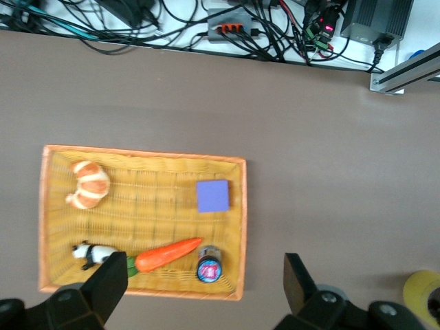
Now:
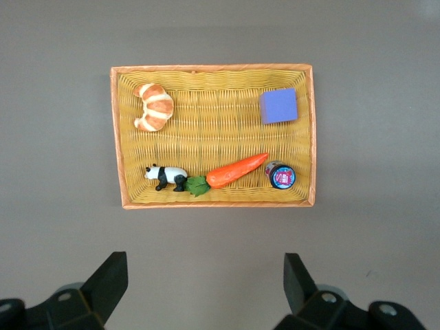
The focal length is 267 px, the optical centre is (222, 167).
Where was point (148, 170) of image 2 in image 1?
[75, 248]
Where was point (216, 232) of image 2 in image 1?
[144, 315]
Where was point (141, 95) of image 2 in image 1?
[76, 172]
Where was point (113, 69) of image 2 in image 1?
[46, 146]
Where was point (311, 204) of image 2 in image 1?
[238, 298]
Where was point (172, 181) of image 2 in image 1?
[100, 261]
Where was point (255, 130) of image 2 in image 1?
[191, 213]
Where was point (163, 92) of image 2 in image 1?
[98, 171]
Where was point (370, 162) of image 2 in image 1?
[304, 251]
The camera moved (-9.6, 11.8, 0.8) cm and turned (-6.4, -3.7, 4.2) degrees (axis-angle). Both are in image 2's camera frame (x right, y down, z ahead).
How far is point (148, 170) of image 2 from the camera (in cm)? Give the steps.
Match in image 1: (75, 248)
Lens distortion: small
Without the rotation = (75, 248) rotated by (6.4, 3.7, -4.2) degrees = (105, 224)
Shift in y = 224 − 170 = 54 px
Pixels from centre = 224 − 167 = 57 px
Depth = (focal length × move down − pixels from centre × move ahead) ÷ shift = (267 × 11.8 − 57 × 0.8) ÷ 54 = (3150.6 − 45.6) ÷ 54 = 3105 ÷ 54 = 57.5 cm
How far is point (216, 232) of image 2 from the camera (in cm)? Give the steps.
Match in image 1: (144, 315)
Lens distortion: small
Without the rotation = (144, 315) rotated by (6.4, 3.7, -4.2) degrees = (175, 281)
Shift in y = 281 − 232 = 49 px
Pixels from centre = 281 − 167 = 114 px
Depth = (focal length × move down − pixels from centre × move ahead) ÷ shift = (267 × 11.8 − 114 × 0.8) ÷ 49 = (3150.6 − 91.2) ÷ 49 = 3059.4 ÷ 49 = 62.4 cm
